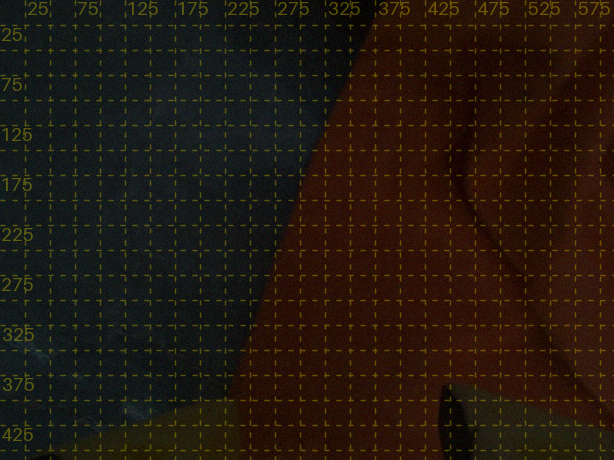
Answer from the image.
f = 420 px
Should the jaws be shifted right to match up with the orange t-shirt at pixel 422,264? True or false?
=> True
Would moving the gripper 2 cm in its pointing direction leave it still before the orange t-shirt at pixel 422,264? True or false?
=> True
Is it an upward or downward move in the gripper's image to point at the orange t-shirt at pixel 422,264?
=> Shift up, then it points at the orange t-shirt at pixel 422,264.
